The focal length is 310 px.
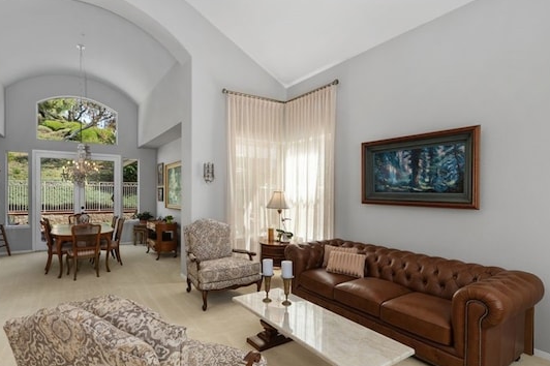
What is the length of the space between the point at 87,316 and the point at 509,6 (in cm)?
412

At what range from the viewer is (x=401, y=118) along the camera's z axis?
398 centimetres

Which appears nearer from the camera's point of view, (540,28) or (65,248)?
(540,28)

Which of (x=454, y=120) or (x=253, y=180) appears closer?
(x=454, y=120)

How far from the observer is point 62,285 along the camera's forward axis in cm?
451

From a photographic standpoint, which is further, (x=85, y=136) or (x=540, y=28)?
(x=85, y=136)

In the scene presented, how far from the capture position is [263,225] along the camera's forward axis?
5.43m

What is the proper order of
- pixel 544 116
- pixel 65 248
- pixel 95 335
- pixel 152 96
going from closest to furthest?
pixel 95 335 < pixel 544 116 < pixel 65 248 < pixel 152 96

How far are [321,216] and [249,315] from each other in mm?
1949

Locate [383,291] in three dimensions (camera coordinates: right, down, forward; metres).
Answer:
(1.05, 1.06, 3.06)

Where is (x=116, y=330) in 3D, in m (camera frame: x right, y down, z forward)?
(-0.58, 0.54, 1.09)

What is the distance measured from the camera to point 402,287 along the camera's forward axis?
324cm

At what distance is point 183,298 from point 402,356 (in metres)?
2.98

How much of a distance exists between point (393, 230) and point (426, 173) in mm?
822

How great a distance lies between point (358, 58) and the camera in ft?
14.8

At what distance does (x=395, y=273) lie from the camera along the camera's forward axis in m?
3.43

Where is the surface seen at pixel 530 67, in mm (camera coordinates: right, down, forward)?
(2274, -1022, 2945)

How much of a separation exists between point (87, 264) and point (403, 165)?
5.96 metres

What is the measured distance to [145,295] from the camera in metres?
4.18

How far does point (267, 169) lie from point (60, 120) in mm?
5835

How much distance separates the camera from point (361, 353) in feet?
6.64

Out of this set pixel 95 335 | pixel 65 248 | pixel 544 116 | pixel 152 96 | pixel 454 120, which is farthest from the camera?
pixel 152 96

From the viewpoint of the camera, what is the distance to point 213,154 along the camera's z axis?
506 centimetres
